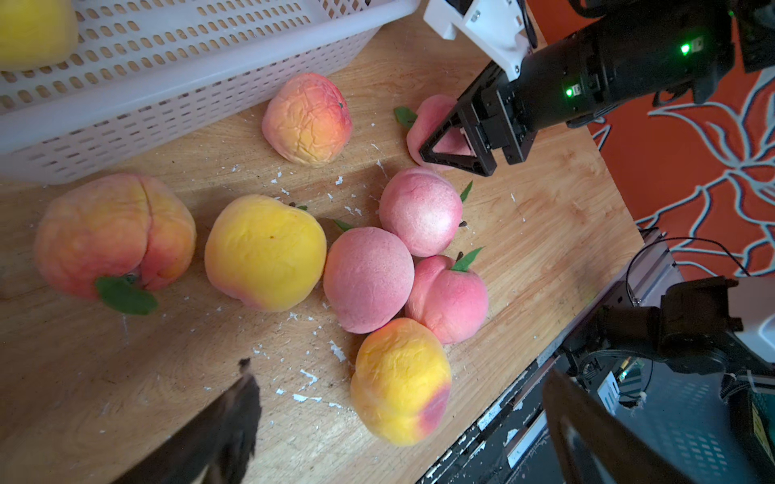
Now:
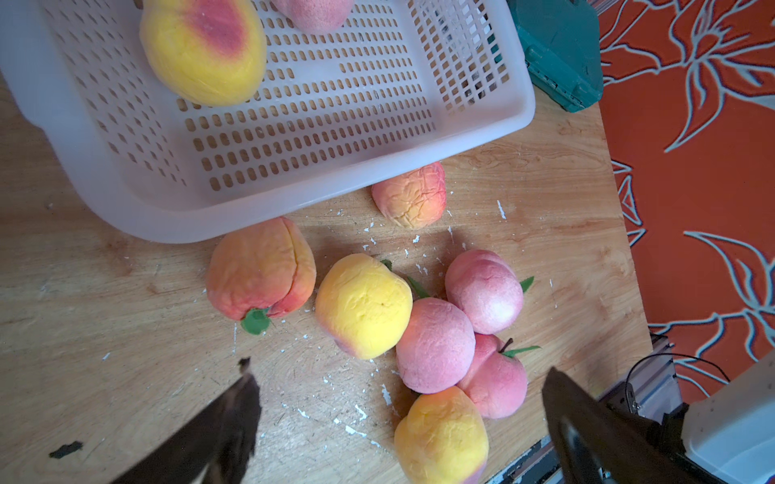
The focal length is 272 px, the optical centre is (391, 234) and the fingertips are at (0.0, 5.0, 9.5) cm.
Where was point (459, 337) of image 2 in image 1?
[383, 256]
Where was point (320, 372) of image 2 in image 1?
[247, 343]
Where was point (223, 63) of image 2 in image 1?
out of view
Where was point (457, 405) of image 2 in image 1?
[403, 333]
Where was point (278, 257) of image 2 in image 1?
[113, 208]
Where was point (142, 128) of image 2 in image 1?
out of view
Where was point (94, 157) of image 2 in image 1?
out of view
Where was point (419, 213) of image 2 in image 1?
[313, 138]
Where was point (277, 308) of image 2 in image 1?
[145, 275]
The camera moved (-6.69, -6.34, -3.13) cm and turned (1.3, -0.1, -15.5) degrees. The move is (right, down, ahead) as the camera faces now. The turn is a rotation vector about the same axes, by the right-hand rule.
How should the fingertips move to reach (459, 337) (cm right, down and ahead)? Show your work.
Same point in image 1: (383, 256)
Lens distortion: small
Without the rotation = (383, 256) rotated by (-1.3, 0.1, 15.5) degrees = (377, 259)
Shift in x = 377 - 459 = -82 px
Pixels from centre = 377 - 391 = -14 px
Depth = (focal length × move right - pixels from centre × move ahead) / shift = (272 × (-6.69) - (-14) × (-3.13)) / (-82) = (-1819.68 - 43.82) / (-82) = -1863.5 / (-82) = 22.7 cm
Right of the camera ≈ 5.7 cm
Down from the camera ≈ 8.1 cm
From the fingertips = (right, down, depth) - fingertips = (5.7, 8.1, 22.7) - (0.0, 5.0, 9.5) = (5.7, 3.1, 13.2) cm
Between the fingers? no
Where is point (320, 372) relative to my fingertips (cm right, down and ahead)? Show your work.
Same point in image 1: (247, 343)
Lens distortion: small
Without the rotation = (247, 343) rotated by (-1.3, 0.1, 15.5) degrees = (222, 307)
Shift in x = 222 - 320 = -98 px
Pixels from centre = 222 - 391 = -169 px
Depth = (focal length × move right - pixels from centre × move ahead) / shift = (272 × (-6.69) - (-169) × (-3.13)) / (-98) = (-1819.68 - 528.97) / (-98) = -2348.65 / (-98) = 24.0 cm
Right of the camera ≈ -6.3 cm
Down from the camera ≈ 11.4 cm
From the fingertips = (right, down, depth) - fingertips = (-6.3, 11.4, 24.0) - (0.0, 5.0, 9.5) = (-6.3, 6.4, 14.5) cm
Between the fingers? no
